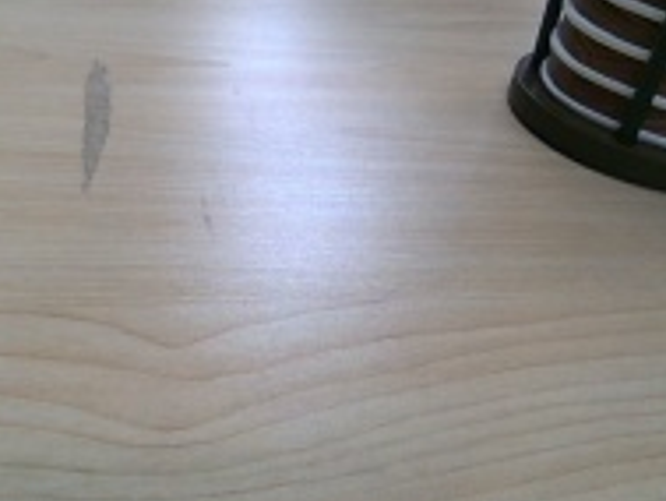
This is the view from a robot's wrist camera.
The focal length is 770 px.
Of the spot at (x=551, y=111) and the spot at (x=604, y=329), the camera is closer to the spot at (x=604, y=329).
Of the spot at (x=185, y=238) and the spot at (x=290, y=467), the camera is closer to the spot at (x=290, y=467).
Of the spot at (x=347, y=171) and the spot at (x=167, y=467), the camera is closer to the spot at (x=167, y=467).
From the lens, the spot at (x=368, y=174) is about 26 cm away.
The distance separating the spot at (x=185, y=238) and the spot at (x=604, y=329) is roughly 12 cm.
